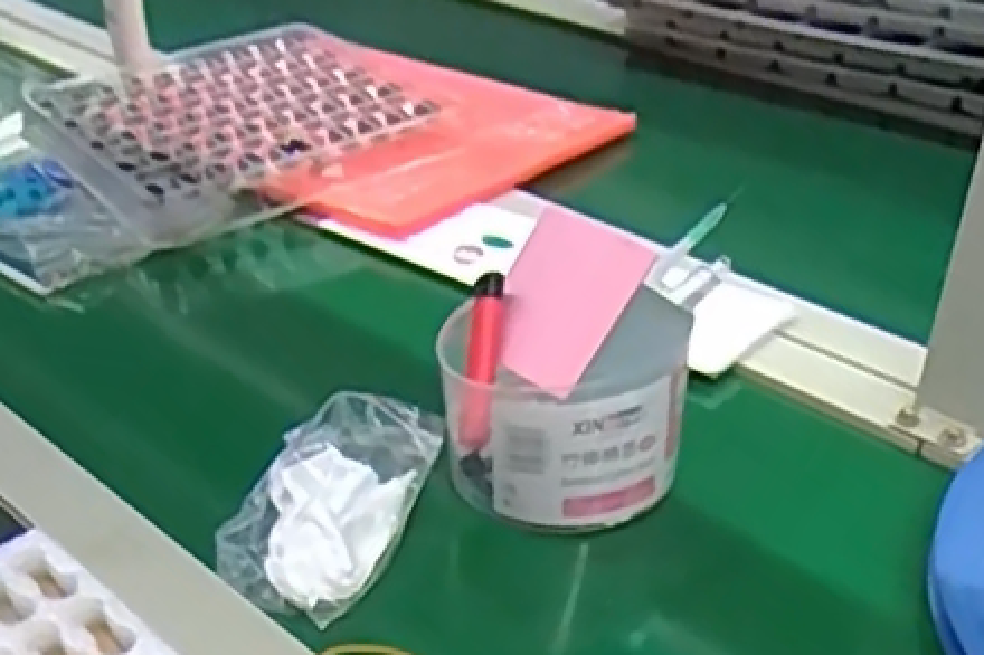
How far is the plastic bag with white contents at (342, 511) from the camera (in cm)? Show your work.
Opposite edges: (405, 403), (259, 608)
Actual span ≈ 11.4 cm
Span in the image = √((405 − 259)² + (608 − 403)²) = 252 px
Focal length ≈ 1260 px
Depth = focal length × actual span ÷ span in the image = 1260 × 11.4 ÷ 252 = 57.0 cm
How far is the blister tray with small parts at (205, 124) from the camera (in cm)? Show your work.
Opposite edges: (85, 187), (432, 105)
Actual span ≈ 26.1 cm
Span in the image = √((432 − 85)² + (187 − 105)²) = 357 px
Depth = focal length × actual span ÷ span in the image = 1260 × 26.1 ÷ 357 = 92.1 cm
